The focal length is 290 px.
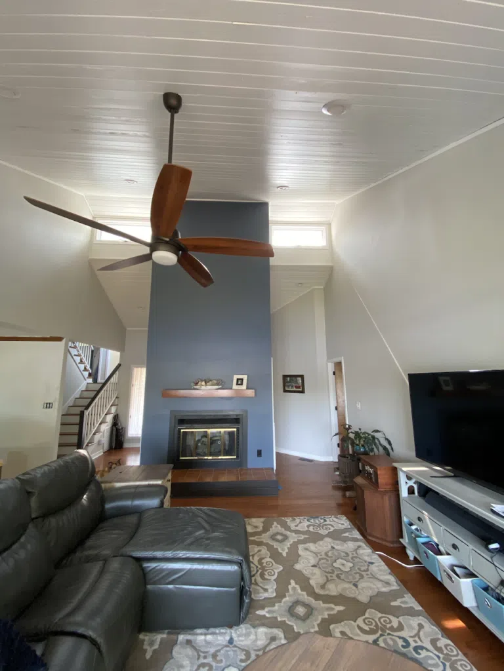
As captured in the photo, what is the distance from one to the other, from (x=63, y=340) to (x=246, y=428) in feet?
11.0

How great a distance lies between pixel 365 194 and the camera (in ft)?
13.4

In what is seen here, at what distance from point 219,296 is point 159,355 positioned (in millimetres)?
1380

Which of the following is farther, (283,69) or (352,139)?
(352,139)

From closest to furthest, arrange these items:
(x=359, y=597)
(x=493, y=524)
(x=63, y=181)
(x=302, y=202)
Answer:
(x=493, y=524)
(x=359, y=597)
(x=63, y=181)
(x=302, y=202)

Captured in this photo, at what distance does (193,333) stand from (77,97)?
10.1 feet

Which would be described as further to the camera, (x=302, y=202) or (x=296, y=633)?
(x=302, y=202)

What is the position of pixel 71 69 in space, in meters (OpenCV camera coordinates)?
(-1.37, -2.03, 2.18)

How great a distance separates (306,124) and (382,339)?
101 inches

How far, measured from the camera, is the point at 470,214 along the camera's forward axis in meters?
2.40

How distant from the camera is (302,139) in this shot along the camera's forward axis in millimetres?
3094

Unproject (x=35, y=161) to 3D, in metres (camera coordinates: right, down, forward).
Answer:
(-2.59, -2.09, 3.44)

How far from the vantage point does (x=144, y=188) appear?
168 inches

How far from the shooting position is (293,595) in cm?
201

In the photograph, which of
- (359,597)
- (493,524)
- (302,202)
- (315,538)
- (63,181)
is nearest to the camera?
(493,524)

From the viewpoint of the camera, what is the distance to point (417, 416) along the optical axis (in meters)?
2.66

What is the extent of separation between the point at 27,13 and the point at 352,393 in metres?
5.01

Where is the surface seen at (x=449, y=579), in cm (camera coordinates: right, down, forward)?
(128, 159, 187)

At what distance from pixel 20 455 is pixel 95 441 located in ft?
5.89

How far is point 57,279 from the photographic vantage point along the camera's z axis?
4.29 m

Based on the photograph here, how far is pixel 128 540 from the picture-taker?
188cm

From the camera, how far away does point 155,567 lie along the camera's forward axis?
1.70m

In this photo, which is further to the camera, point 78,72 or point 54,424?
point 54,424
